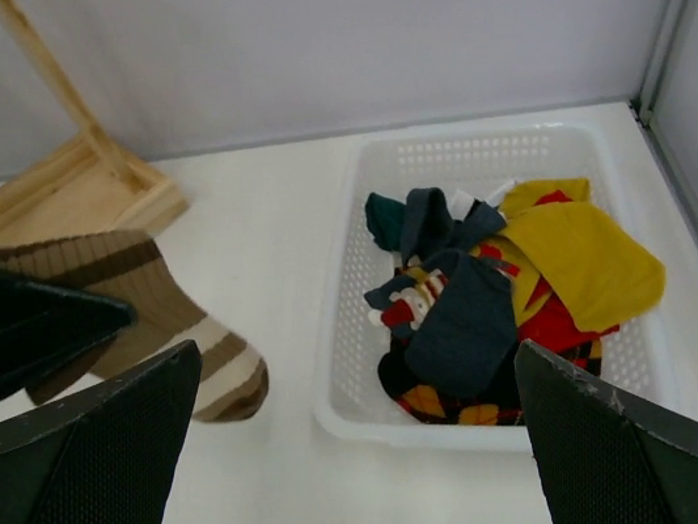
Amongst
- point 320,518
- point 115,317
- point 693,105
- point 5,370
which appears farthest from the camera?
point 693,105

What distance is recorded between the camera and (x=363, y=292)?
0.511 meters

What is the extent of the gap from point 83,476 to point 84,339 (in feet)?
0.627

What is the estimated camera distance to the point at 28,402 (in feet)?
1.869

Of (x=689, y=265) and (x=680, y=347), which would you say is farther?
(x=689, y=265)

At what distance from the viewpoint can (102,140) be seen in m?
0.690

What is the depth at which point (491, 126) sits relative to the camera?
0.554 metres

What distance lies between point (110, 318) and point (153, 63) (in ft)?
1.852

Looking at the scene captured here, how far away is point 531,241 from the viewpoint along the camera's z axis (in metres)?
0.455

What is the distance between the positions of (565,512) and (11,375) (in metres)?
0.242

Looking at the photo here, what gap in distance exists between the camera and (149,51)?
0.705 metres

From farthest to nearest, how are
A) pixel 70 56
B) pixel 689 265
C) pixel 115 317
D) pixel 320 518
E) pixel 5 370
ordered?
pixel 70 56
pixel 689 265
pixel 320 518
pixel 115 317
pixel 5 370

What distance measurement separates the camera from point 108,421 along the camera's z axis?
9.6 centimetres

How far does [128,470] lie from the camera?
10.4 centimetres

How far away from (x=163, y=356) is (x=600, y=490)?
0.101 metres

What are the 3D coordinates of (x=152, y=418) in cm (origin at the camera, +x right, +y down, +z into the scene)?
(-4.4, 3.5, 11.5)

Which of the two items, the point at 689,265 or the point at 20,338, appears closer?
the point at 20,338

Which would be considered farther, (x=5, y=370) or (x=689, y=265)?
(x=689, y=265)

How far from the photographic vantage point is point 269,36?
0.680 meters

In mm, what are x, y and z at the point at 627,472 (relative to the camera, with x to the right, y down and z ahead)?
(48, 36, 84)

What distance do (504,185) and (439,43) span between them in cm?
22.9

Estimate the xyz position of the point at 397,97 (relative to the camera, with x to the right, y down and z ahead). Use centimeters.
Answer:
(7.0, -23.5, 74.1)

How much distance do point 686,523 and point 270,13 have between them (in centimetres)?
70.0
